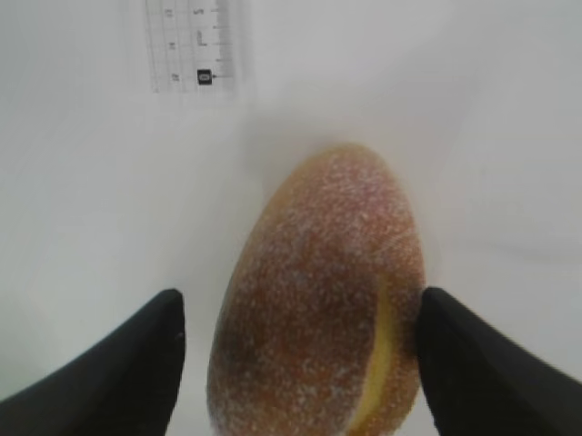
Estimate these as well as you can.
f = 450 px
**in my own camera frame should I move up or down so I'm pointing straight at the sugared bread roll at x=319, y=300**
up

